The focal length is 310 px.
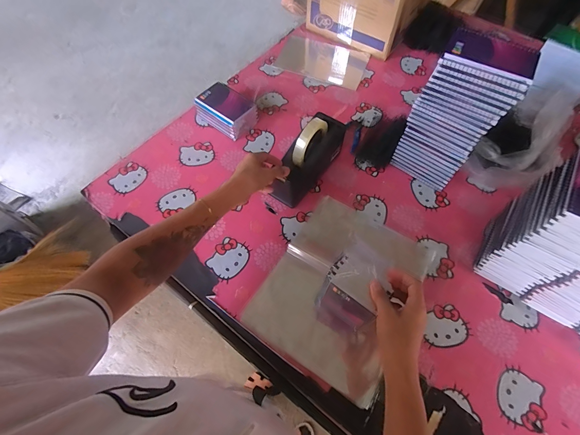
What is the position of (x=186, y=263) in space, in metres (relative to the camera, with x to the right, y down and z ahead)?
(-0.204, 0.090, 0.607)

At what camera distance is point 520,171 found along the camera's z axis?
684 millimetres

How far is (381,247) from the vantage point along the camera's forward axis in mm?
640

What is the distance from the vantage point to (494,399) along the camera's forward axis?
51.0 cm

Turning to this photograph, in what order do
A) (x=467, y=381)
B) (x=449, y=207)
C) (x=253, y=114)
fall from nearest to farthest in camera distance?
(x=467, y=381), (x=449, y=207), (x=253, y=114)

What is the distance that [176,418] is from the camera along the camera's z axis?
231mm

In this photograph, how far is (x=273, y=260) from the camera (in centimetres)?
62.1

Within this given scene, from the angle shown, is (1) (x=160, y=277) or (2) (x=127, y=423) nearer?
(2) (x=127, y=423)

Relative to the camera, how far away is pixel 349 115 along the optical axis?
2.683 ft

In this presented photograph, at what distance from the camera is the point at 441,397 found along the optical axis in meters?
0.507

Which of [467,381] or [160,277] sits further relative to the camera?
[467,381]

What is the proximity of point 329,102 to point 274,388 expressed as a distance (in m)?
0.703

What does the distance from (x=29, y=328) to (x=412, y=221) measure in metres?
0.636

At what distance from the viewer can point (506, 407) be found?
50.3cm

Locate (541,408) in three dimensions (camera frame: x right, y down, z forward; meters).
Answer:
(0.408, 0.309, 0.502)

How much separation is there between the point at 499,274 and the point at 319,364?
0.374 metres

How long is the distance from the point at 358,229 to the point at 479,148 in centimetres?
32.0

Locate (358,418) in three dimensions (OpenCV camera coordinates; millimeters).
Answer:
(109, 322, 494)

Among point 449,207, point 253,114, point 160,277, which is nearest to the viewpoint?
point 160,277

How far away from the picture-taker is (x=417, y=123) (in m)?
0.614

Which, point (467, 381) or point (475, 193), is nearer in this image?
point (467, 381)

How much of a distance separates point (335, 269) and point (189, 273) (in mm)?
292

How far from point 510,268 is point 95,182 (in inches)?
34.30
